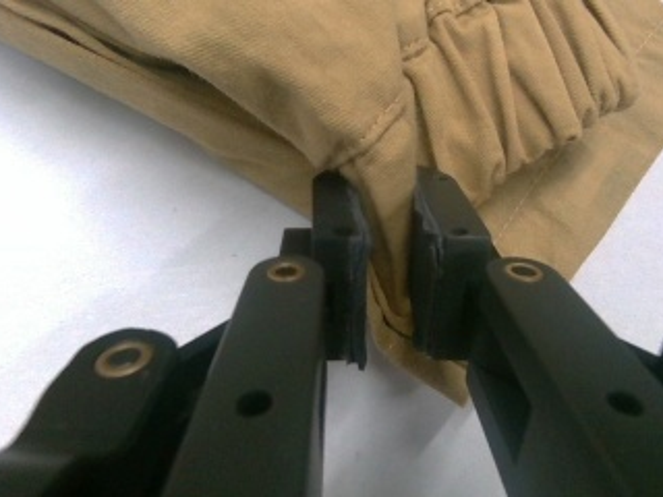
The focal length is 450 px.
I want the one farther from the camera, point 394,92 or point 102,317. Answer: Point 102,317, it's more distant.
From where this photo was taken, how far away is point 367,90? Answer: It's roughly 0.070m from the lens.
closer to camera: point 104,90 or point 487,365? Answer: I'd say point 487,365.
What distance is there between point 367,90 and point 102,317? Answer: Roughly 0.076m in a straight line.
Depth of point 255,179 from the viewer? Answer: It's roughly 0.108m from the lens.
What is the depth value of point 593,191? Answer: Somewhere near 0.106m.
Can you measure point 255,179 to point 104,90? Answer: That's roughly 0.036m.
